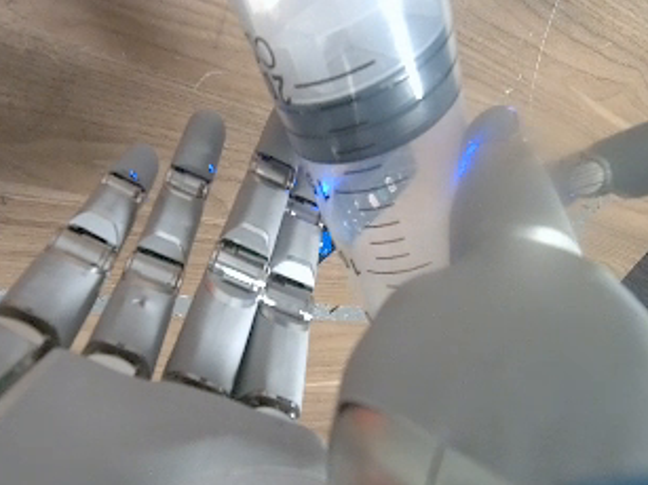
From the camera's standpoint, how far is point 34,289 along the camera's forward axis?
0.09m

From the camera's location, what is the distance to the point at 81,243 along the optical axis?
0.10 metres

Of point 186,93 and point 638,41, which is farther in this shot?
point 638,41

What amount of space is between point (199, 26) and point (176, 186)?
0.514 ft

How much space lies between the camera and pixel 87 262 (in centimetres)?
9.9

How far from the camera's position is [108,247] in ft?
0.35

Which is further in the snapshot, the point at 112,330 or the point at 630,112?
the point at 630,112

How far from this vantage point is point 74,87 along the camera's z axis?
0.24 metres

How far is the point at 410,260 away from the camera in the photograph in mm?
132

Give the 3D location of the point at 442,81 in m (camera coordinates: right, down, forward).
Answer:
(0.026, -0.033, 0.113)

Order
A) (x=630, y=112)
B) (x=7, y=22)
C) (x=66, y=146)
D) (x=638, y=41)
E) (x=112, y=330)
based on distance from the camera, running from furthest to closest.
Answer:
(x=630, y=112) > (x=638, y=41) > (x=66, y=146) > (x=7, y=22) > (x=112, y=330)

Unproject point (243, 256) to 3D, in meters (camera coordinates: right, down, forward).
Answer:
(-0.021, 0.003, 0.121)

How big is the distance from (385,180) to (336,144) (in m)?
0.01

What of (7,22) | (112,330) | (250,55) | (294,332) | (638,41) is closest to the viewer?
(112,330)

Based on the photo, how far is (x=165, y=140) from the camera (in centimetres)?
27.6

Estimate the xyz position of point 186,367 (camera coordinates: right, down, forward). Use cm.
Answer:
(-3.0, 2.5, 9.8)

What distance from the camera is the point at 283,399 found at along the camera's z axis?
0.10 metres

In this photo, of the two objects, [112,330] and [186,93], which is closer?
[112,330]

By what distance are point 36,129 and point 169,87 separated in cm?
7.4

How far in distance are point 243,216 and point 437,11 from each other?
0.208 ft

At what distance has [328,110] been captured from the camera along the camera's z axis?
0.11 meters

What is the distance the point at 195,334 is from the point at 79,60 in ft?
0.62

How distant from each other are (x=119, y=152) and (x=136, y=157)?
0.493ft
